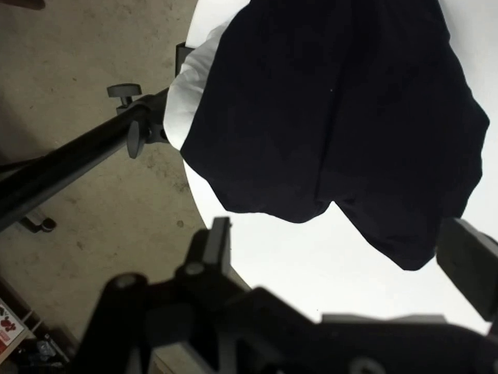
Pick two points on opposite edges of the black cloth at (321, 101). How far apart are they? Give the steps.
Physical size ≈ 23.0 cm
Edges: (212, 65), (480, 154)
Apparent size = sqrt((480 - 212)^2 + (154 - 65)^2) = 282 px
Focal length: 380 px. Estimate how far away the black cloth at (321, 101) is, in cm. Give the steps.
Distance = focal length * physical size / apparent size = 380 * 23.0 / 282 = 31.0 cm
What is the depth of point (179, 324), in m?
0.11
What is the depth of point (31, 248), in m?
2.10
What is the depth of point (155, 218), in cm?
177.6
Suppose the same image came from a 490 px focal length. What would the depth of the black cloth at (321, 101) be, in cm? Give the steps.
Distance = focal length * physical size / apparent size = 490 * 23.0 / 282 = 40.0 cm
